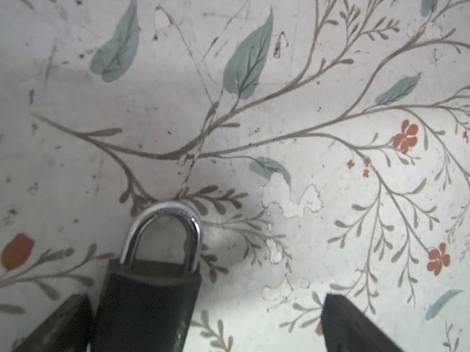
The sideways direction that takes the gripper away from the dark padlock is right.
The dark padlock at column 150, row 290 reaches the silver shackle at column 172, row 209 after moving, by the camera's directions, 1 centimetre to the right, 2 centimetres up and 1 centimetre forward.
